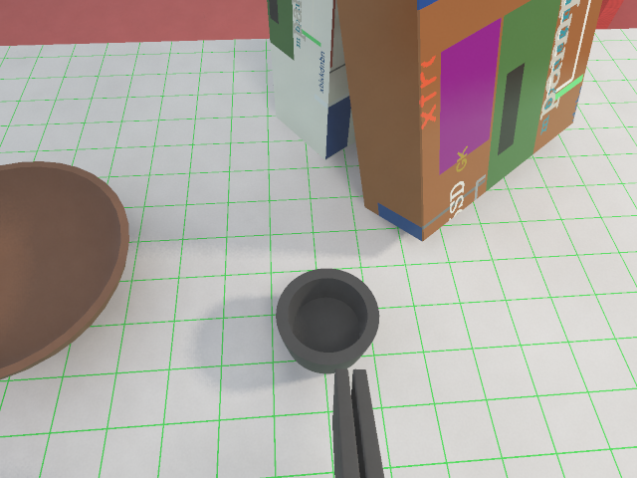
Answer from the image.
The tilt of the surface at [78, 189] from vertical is 29°.
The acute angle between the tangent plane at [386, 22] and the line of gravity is 0°.
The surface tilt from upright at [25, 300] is 90°.
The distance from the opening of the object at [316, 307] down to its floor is 1.3 cm.
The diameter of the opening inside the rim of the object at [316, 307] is 2.9 cm.
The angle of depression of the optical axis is 57°.
